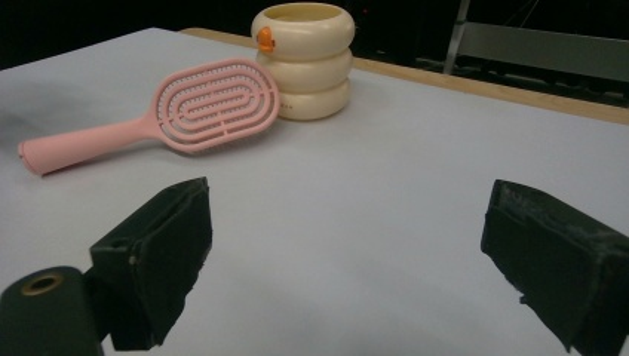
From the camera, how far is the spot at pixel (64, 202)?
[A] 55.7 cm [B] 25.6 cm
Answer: B
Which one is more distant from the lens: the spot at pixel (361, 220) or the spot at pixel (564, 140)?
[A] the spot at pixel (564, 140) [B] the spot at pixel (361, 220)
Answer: A
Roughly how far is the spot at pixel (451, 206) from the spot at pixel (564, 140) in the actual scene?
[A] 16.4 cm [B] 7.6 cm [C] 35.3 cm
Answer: A
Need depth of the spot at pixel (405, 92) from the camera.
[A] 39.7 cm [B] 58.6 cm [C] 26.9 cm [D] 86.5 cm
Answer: A
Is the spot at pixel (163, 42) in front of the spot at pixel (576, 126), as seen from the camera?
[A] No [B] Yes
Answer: A
